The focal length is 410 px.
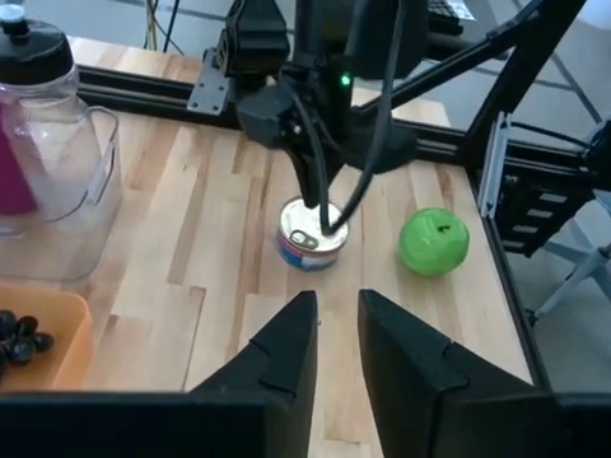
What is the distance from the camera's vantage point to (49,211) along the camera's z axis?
424mm

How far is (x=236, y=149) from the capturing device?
23.59 inches

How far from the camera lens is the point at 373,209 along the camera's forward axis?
0.571 meters

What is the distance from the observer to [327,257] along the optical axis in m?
0.469

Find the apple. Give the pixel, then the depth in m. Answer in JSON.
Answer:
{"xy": [434, 242], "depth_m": 0.464}

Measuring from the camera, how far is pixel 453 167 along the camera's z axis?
668 millimetres

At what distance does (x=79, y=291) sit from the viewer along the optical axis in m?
0.417

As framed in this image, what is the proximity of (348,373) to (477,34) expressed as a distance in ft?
2.451

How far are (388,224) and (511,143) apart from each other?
31.8 centimetres

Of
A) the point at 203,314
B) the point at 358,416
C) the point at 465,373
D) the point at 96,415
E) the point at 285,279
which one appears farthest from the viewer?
the point at 285,279

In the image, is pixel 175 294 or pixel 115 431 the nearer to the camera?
pixel 115 431

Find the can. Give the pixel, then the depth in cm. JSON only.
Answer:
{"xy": [309, 238], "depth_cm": 46.4}

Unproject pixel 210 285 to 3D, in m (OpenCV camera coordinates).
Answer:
(-0.104, 0.062, 0.450)

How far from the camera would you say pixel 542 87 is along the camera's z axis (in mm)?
2914

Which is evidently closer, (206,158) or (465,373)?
(465,373)

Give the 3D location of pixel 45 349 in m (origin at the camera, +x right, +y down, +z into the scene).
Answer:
(-0.228, 0.106, 0.355)

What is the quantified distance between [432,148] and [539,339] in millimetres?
1208

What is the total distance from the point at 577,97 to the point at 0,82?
3463 millimetres

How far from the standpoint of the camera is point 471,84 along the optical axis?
244.3 centimetres
